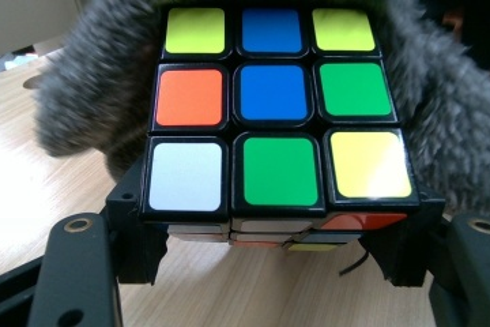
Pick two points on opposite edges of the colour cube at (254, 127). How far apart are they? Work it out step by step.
True span ≈ 6.3 cm
Endpoints: (150, 125), (399, 130)
Span in pixels = √((399 − 150)² + (130 − 125)²) = 249 px
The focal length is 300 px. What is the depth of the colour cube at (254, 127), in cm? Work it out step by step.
Depth = focal length × true span / span in pixels = 300 × 6.3 / 249 = 7.6 cm
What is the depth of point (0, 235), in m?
0.210
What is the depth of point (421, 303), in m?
0.167
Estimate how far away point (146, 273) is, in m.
0.082
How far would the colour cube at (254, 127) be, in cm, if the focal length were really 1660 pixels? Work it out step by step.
Depth = focal length × true span / span in pixels = 1660 × 6.3 / 249 = 42.0 cm
